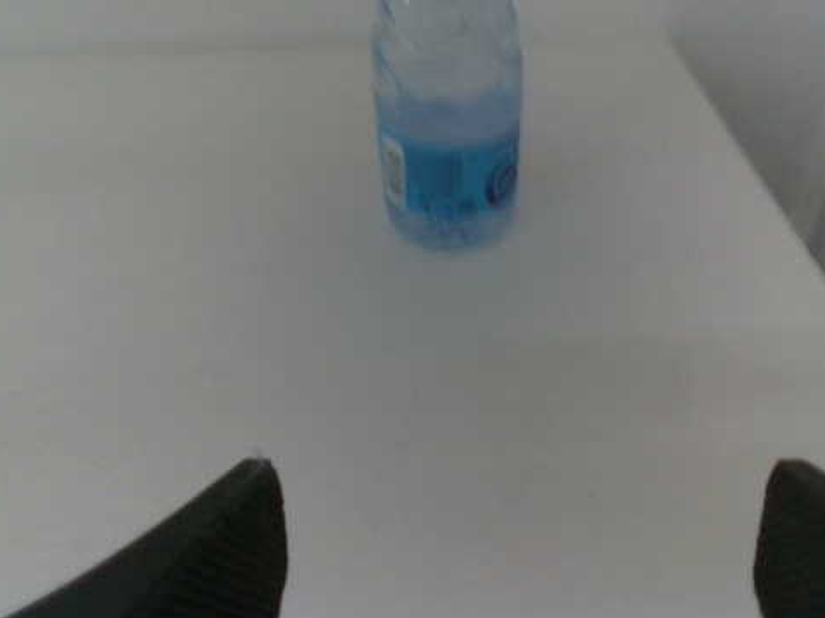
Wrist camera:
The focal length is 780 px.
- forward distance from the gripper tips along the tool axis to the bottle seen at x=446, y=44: 23 centimetres
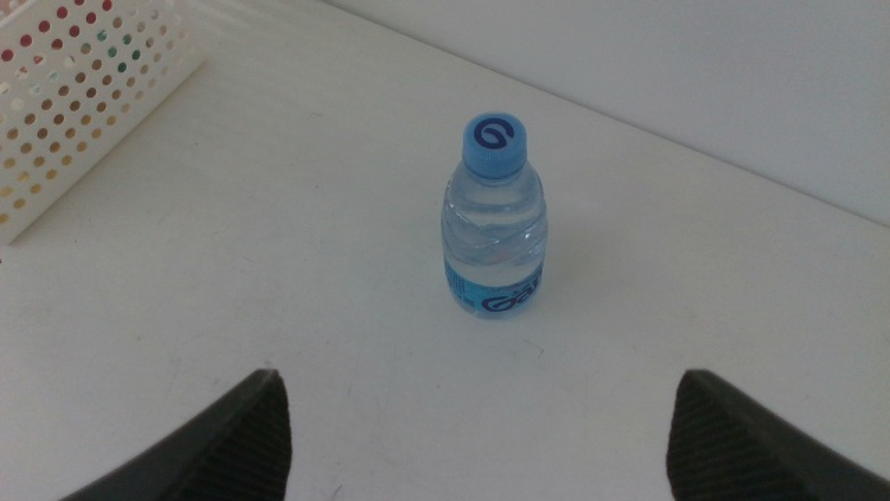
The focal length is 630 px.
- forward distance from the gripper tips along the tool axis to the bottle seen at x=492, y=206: 23 centimetres
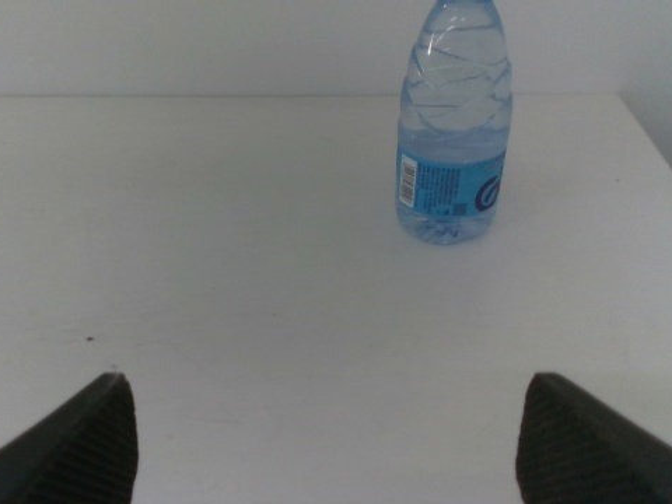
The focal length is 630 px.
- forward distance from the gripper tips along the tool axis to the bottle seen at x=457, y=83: 26 centimetres
